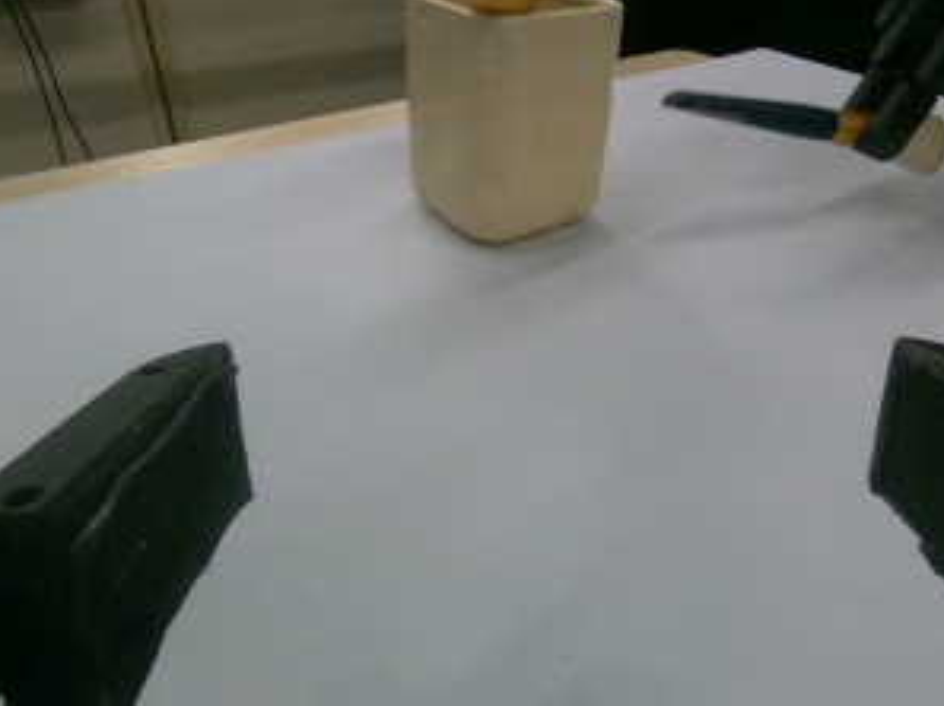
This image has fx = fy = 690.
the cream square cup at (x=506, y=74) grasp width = 9.5 cm
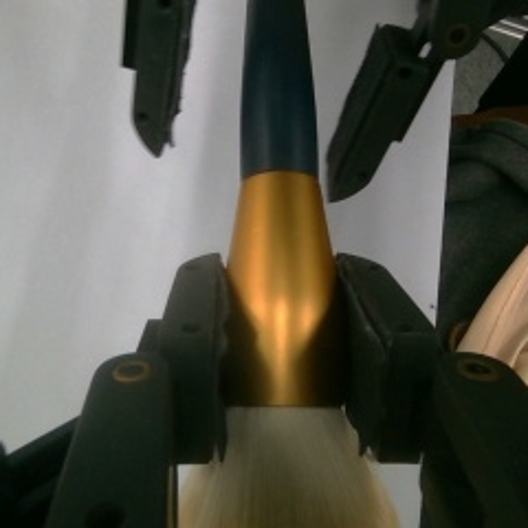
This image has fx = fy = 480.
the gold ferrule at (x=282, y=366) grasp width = 1.7 cm
